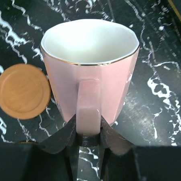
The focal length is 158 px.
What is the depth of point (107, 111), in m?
0.14
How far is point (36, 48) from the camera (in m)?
0.26
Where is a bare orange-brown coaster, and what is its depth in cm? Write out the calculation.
Location: (23, 91)
Endpoints: (3, 72), (43, 111)
Size in the image = sqrt((43 - 3)^2 + (111 - 72)^2) = 56 px
Real size: about 9.0 cm
Depth = focal length * real size / size in the image = 158 * 9.0 / 56 = 25.4 cm
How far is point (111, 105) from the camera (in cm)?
13.9
